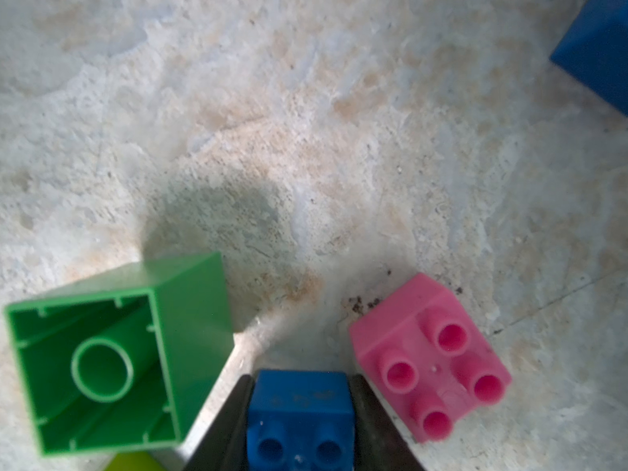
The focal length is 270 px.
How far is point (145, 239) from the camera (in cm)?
9.3
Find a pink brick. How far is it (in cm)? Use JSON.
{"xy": [428, 357], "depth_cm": 7.5}
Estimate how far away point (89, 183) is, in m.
0.09
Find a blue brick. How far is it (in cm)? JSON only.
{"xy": [300, 436], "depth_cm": 7.5}
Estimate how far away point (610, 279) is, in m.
0.09
